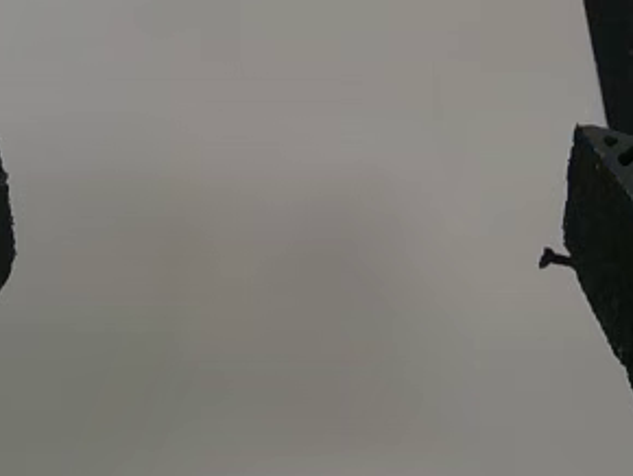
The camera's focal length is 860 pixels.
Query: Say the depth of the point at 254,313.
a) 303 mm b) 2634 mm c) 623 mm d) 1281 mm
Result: a
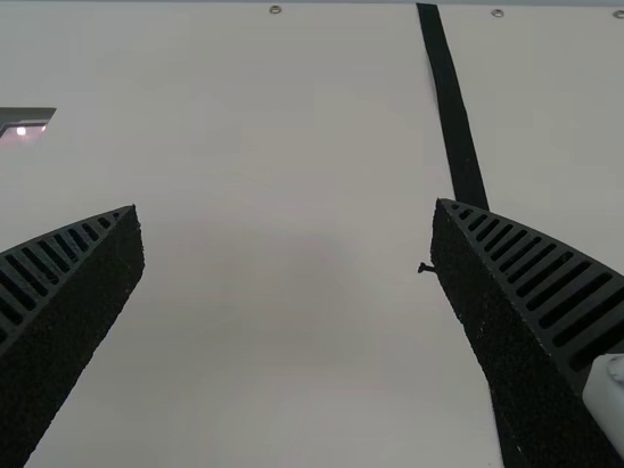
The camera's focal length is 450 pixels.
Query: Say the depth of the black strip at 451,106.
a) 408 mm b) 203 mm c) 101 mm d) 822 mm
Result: a
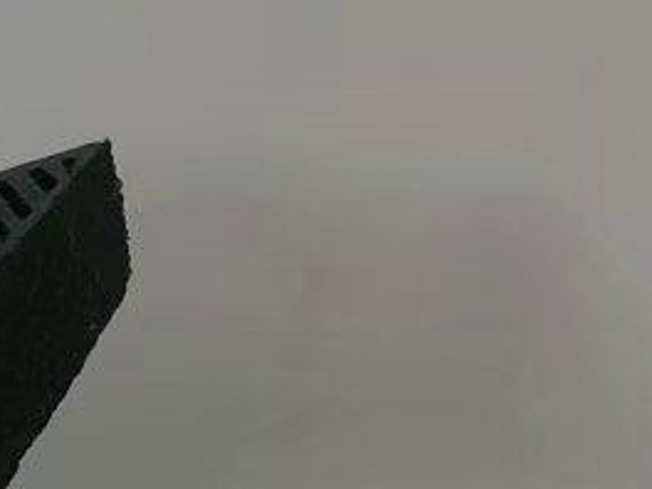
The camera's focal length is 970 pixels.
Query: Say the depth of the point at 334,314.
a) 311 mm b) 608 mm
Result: a
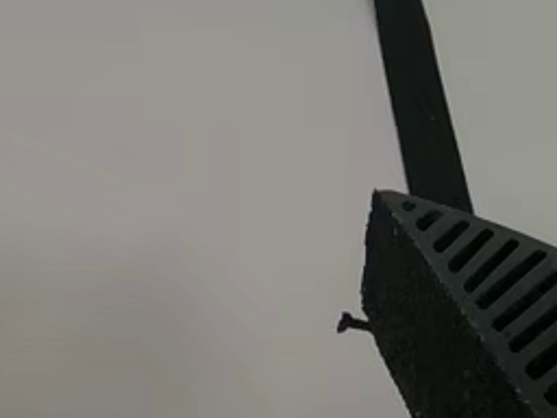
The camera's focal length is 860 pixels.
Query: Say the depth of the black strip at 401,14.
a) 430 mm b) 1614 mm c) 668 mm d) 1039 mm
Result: a
